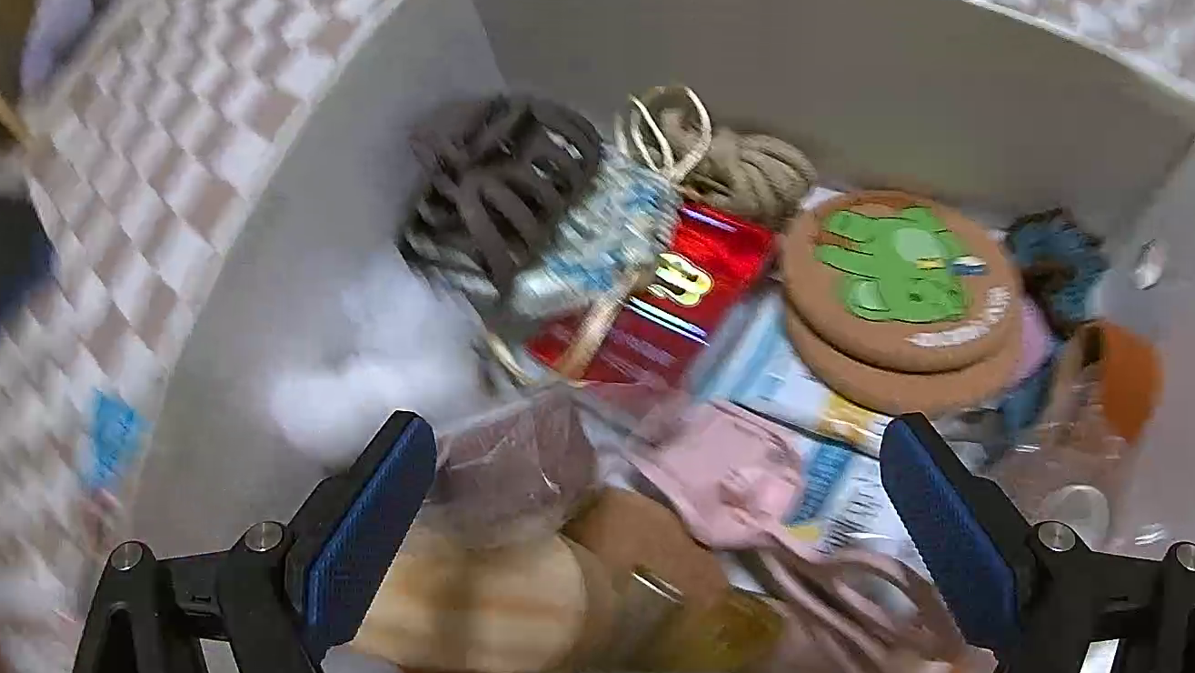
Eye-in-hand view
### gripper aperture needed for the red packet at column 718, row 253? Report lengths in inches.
The estimated width of the red packet at column 718, row 253 is 1.1 in.

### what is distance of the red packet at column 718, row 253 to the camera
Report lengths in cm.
The red packet at column 718, row 253 has a depth from the camera of 20.1 cm.

